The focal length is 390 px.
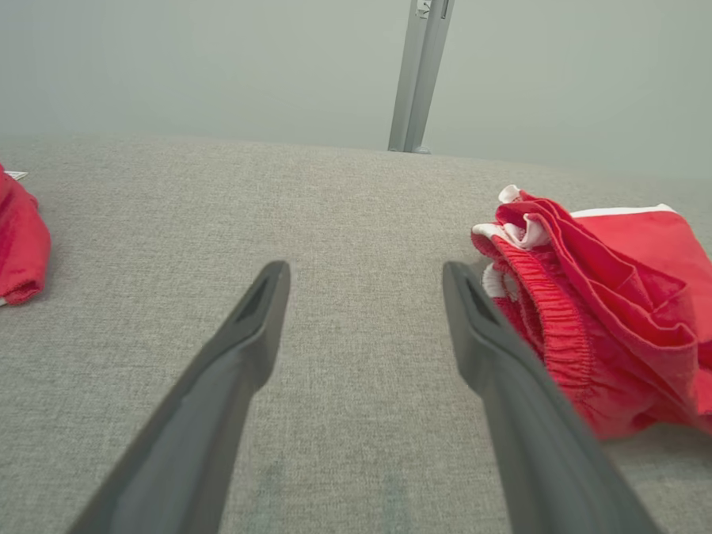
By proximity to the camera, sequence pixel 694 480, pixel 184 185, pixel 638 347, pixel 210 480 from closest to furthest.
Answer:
1. pixel 210 480
2. pixel 638 347
3. pixel 694 480
4. pixel 184 185

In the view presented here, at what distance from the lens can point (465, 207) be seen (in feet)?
1.050

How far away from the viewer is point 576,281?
0.171m

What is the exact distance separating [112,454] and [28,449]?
3.4 centimetres

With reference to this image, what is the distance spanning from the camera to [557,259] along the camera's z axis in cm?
19.1

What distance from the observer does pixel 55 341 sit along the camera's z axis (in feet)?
0.606

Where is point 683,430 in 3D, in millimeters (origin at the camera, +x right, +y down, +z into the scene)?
(161, 81, 187)

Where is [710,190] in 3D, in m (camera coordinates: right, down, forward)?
(0.429, -0.092, 0.451)

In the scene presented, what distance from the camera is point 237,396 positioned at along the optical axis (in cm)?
7.2

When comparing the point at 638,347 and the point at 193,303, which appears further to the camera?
the point at 193,303

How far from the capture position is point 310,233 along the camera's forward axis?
26.8 centimetres

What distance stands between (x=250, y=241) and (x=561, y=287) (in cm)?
18.4

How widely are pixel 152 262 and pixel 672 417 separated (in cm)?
27.6

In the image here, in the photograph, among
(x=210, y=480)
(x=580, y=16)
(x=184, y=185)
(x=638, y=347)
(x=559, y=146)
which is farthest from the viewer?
(x=559, y=146)

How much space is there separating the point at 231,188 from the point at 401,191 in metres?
0.141

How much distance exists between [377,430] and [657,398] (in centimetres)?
11.6

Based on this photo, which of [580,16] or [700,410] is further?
[580,16]

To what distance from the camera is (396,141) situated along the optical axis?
743 mm

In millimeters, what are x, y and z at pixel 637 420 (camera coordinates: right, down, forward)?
(127, 69, 174)

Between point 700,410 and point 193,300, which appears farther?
point 193,300

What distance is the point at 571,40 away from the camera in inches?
25.56

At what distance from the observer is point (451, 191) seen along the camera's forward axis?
1.125 ft

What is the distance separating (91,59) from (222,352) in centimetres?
74.6
